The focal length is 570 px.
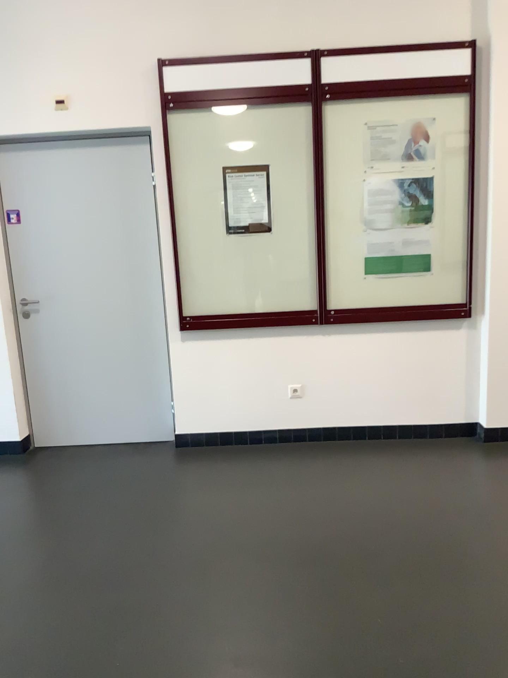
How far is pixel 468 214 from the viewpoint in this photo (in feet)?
11.3

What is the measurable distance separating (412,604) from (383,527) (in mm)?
548

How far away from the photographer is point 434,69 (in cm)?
326

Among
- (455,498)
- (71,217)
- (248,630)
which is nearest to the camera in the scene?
(248,630)

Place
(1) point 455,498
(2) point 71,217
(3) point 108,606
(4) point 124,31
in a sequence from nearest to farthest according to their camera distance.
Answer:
(3) point 108,606 → (1) point 455,498 → (4) point 124,31 → (2) point 71,217

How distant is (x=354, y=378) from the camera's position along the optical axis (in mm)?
3674

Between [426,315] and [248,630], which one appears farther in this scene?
[426,315]

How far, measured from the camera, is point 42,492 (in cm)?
321

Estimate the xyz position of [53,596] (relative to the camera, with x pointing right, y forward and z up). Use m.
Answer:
(-0.81, 2.27, -1.04)

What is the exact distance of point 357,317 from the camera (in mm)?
3580

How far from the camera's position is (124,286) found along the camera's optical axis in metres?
3.70

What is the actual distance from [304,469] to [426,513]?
80cm

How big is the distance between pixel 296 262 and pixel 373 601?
2.03 meters

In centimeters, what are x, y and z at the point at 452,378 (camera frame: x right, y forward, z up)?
(128, 366, -27)

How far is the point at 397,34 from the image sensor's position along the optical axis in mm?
3268

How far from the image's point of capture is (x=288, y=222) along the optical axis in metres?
3.48

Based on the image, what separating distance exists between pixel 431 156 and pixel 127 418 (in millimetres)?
2574

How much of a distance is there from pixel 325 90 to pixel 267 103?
0.35 metres

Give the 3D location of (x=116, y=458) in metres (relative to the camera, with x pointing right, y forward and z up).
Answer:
(-0.89, 3.65, -0.78)

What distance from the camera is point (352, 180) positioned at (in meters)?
3.40

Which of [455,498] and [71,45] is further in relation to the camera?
[71,45]

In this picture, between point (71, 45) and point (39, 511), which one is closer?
point (39, 511)

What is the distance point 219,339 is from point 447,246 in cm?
153
